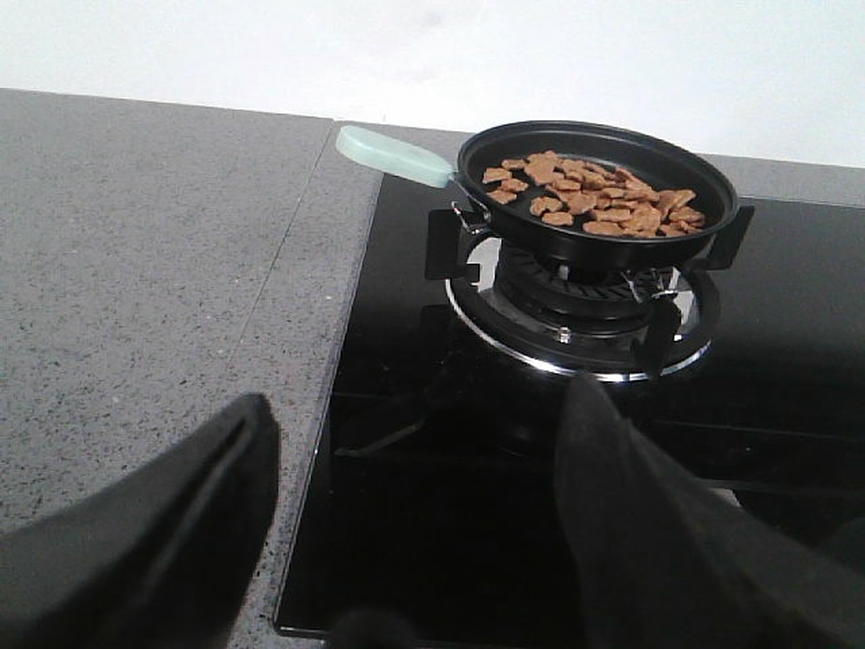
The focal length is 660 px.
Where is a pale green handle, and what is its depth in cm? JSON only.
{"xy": [380, 152], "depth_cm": 33.3}
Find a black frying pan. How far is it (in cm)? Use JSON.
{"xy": [665, 165], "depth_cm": 44.7}
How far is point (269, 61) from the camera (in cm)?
63.5
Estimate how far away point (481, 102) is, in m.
0.652
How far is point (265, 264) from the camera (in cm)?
45.3
